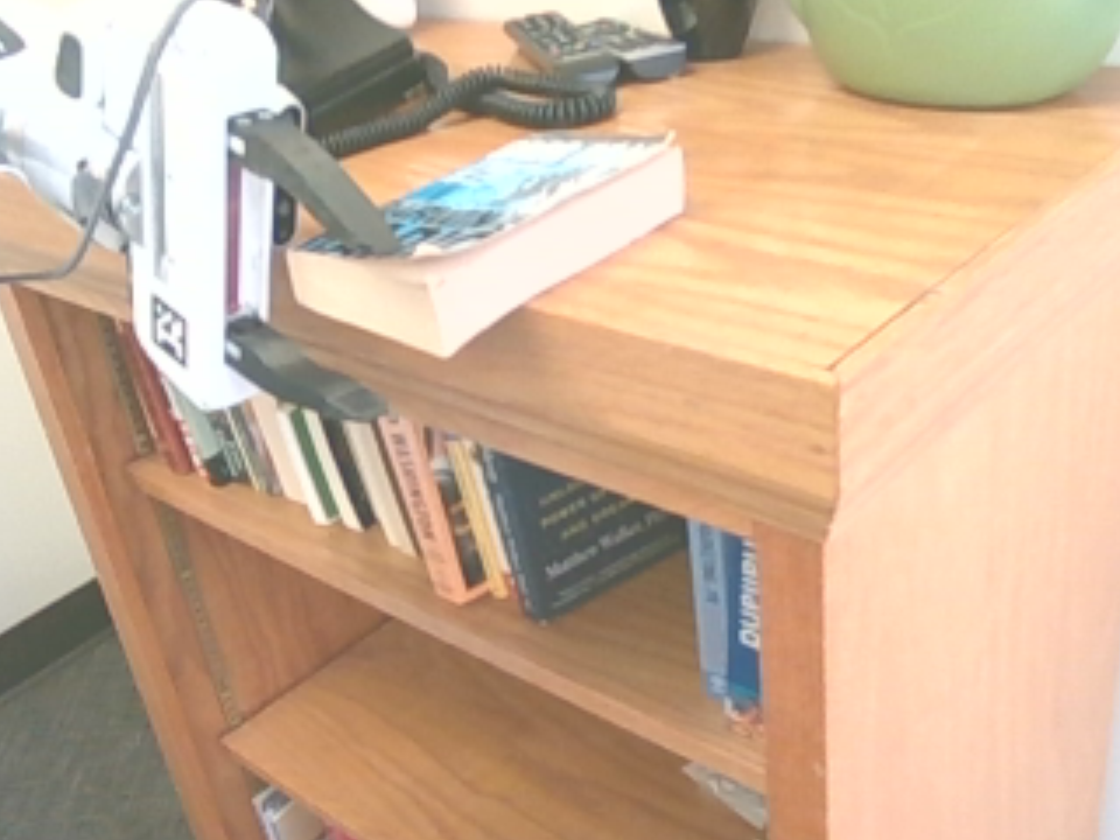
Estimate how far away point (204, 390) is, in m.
0.705
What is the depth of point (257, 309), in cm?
69.4
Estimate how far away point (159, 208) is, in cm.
67.1
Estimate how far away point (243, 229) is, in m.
0.661
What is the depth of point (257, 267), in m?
0.679
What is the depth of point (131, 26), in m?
0.610
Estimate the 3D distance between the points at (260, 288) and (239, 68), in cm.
11.8
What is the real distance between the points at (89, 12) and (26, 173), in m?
0.105
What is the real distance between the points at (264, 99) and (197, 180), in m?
0.048
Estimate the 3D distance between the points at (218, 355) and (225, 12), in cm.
16.2
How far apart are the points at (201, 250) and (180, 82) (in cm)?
7.9
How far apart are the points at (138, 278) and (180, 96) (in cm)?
12.2
